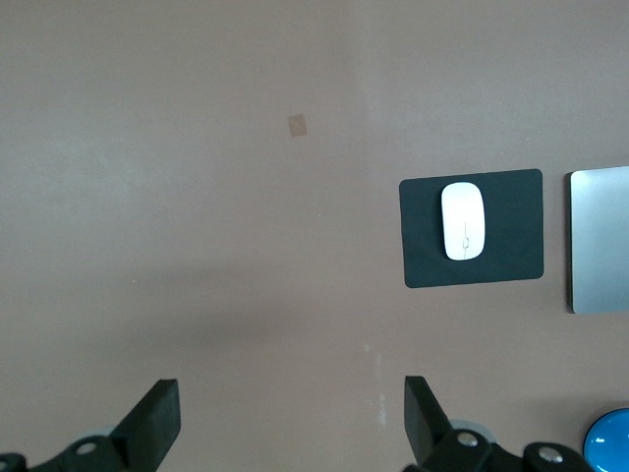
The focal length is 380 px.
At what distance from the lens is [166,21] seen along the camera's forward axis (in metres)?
0.53

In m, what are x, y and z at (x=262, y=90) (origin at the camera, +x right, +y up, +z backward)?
(-0.078, 0.213, -0.543)

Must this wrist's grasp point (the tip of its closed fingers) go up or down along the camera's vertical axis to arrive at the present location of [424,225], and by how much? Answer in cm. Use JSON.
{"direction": "up", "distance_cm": 8.4}

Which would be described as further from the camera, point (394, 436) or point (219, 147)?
point (394, 436)

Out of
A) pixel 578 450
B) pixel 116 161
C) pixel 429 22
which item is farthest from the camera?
pixel 578 450

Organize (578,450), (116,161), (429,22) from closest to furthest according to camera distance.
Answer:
1. (429,22)
2. (116,161)
3. (578,450)

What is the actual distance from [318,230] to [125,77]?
0.36 m

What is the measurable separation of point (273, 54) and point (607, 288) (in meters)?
0.60

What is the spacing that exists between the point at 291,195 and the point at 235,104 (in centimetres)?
15.2

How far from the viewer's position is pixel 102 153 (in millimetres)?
565

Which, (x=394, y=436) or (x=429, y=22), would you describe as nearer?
(x=429, y=22)

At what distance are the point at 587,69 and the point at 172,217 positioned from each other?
0.63 meters

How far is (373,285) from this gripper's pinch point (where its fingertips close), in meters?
0.43

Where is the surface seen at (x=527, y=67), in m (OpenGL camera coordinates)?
(0.292, 0.240, -0.525)

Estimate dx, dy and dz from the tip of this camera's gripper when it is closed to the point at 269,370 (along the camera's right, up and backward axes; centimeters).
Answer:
(-6.6, -14.5, -44.2)

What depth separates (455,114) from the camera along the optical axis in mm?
538

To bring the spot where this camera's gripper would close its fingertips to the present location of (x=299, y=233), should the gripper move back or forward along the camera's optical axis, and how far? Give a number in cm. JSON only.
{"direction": "forward", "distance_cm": 40.8}

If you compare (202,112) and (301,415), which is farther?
(301,415)

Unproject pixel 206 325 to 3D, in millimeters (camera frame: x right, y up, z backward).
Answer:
(-175, -135, -599)

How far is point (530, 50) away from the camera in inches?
20.53

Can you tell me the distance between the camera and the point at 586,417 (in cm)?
59.8

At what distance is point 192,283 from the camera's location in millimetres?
590

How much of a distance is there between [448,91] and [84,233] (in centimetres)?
58.3

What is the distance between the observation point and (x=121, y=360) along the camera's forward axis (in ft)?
2.02

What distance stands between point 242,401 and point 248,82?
494 mm

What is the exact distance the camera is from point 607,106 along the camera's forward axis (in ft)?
1.73

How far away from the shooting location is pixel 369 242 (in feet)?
1.87
